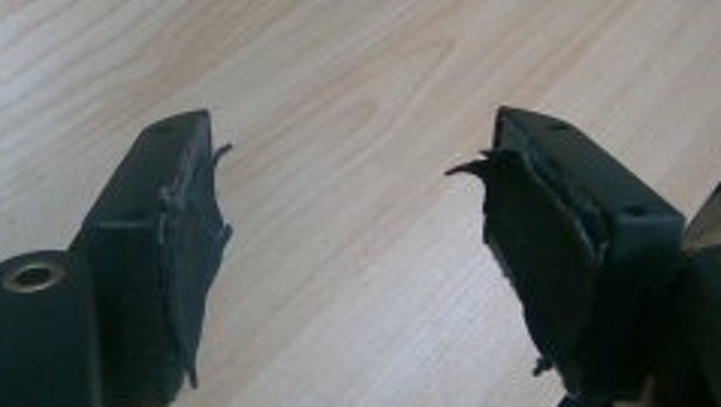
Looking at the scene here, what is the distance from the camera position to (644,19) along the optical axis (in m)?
0.32

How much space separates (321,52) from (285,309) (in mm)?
99

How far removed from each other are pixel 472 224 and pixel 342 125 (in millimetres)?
62

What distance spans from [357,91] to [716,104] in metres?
0.18

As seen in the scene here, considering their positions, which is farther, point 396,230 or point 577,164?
point 396,230

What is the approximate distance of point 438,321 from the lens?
23.8 cm

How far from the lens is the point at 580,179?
0.09 metres

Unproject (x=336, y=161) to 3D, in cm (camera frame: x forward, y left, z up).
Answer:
(24.1, 0.9, 1.6)

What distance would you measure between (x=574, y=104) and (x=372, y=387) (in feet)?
0.49

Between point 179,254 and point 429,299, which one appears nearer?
point 179,254

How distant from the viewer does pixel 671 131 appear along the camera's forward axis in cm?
30.1

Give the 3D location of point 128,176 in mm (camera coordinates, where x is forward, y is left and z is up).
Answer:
(88, 32, 4)

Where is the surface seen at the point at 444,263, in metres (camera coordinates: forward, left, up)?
(0.245, -0.030, -0.022)

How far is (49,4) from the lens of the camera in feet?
0.72

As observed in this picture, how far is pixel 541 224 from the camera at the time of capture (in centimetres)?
9.4

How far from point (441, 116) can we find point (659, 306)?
185 millimetres

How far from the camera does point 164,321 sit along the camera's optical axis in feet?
0.27

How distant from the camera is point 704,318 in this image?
72mm

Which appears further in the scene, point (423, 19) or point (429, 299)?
point (423, 19)

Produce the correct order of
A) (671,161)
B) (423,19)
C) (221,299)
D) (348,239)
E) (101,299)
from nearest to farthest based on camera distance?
(101,299) → (221,299) → (348,239) → (423,19) → (671,161)

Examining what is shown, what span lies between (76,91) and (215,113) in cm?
4.8

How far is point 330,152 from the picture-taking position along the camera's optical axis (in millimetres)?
241

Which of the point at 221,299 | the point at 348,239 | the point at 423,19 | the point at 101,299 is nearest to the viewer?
the point at 101,299
